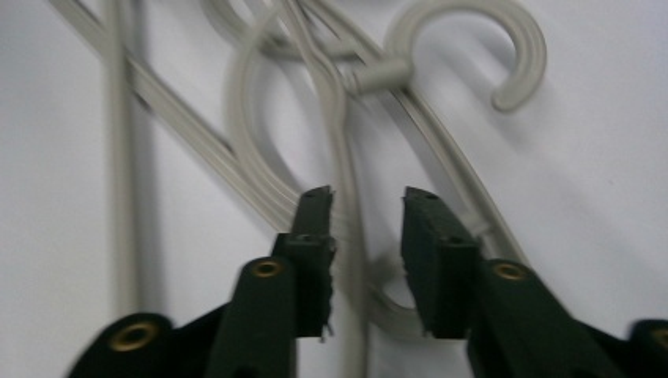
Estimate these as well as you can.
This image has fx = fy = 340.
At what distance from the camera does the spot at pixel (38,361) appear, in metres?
0.13 metres
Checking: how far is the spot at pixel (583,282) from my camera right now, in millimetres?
131 millimetres
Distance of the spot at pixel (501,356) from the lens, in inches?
2 inches
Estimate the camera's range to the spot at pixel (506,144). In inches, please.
6 inches
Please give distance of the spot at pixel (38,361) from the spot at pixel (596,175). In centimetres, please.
24 centimetres
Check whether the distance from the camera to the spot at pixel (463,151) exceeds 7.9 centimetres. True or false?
true
